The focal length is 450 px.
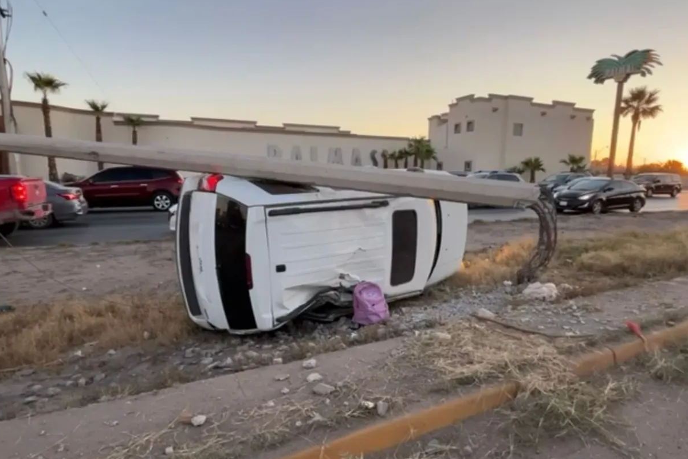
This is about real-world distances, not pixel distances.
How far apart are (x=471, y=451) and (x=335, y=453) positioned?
2.70 feet

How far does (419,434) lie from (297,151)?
110ft

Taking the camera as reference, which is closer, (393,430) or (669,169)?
(393,430)

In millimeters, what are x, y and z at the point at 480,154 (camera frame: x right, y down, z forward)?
(13607, -7481, 44970)

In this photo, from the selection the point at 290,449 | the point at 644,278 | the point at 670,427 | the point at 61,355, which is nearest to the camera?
the point at 290,449

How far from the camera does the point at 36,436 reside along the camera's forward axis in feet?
8.71

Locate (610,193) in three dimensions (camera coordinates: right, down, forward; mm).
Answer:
(11878, -1583, 19996)

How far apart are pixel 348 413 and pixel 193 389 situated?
3.81 ft

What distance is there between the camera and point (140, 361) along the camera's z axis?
4.61 metres

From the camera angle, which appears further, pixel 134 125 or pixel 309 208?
pixel 134 125

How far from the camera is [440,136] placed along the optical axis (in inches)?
2017

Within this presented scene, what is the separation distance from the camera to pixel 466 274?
284 inches

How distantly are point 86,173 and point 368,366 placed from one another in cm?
3278

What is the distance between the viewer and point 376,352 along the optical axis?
12.5ft

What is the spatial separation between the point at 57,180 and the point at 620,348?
30.8 metres

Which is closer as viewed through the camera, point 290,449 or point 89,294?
point 290,449

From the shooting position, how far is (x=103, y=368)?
4.49 m

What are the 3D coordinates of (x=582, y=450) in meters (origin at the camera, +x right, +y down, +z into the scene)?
(1.44, 1.34, 2.71)

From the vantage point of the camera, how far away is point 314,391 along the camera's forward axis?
3.12 m

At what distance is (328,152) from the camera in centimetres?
3717

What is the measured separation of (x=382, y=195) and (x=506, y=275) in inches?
122

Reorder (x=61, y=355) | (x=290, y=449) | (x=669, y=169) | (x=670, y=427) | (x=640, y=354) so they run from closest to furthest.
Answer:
(x=290, y=449), (x=670, y=427), (x=640, y=354), (x=61, y=355), (x=669, y=169)

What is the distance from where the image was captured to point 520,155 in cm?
4553
